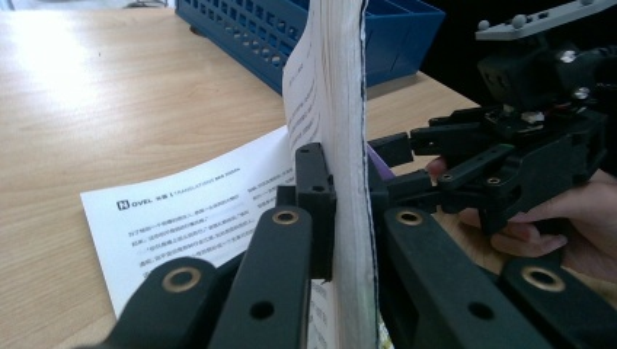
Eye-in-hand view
nearer item, the spot at pixel (213, 87) vs the spot at pixel (539, 102): the spot at pixel (539, 102)
the loose sheet at (197, 218) depth (from camera): 8.0 inches
farther-by the spot at pixel (435, 111) vs the spot at pixel (37, 108): 6.1 inches
the spot at pixel (494, 138) compared to the spot at pixel (339, 242), nearer: the spot at pixel (339, 242)
measured depth of the spot at pixel (157, 159): 9.1 inches
dist the loose sheet at (197, 218) to the spot at pixel (494, 138): 7.6 inches
